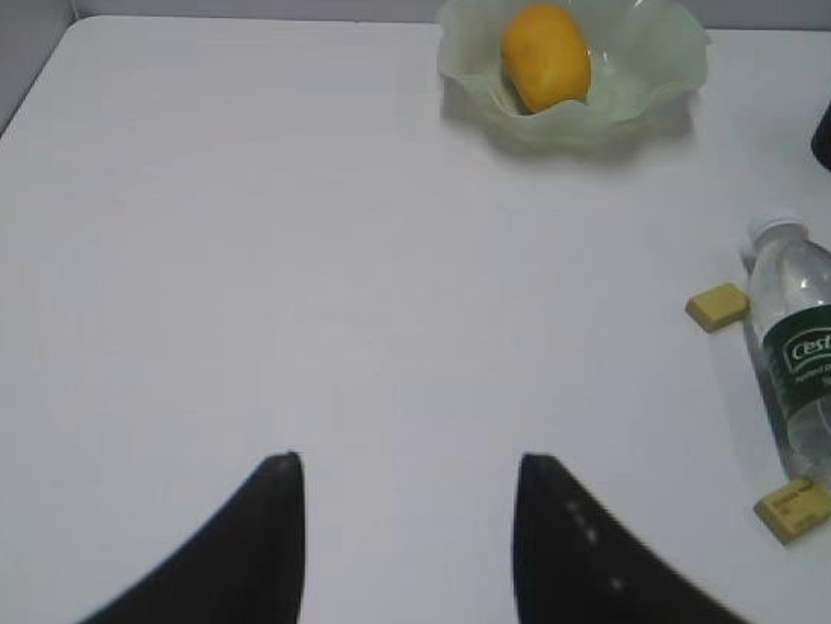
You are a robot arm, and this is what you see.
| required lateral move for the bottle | right |
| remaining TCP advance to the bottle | 26 centimetres |
